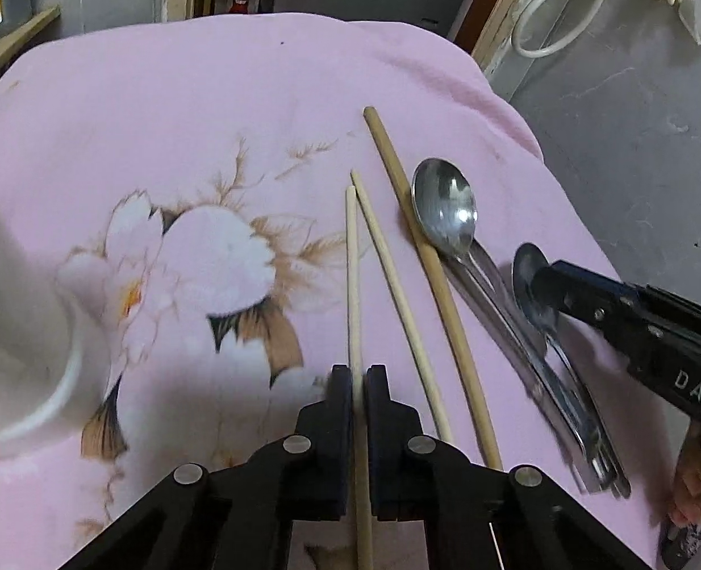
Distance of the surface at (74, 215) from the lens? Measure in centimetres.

Around 12.1 centimeters

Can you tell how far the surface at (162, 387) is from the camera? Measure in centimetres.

Around 10.2 centimeters

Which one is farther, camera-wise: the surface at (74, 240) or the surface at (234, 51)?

The surface at (234, 51)

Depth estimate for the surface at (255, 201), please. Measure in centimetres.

Around 15.0 centimeters

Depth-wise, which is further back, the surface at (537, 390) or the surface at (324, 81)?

The surface at (324, 81)

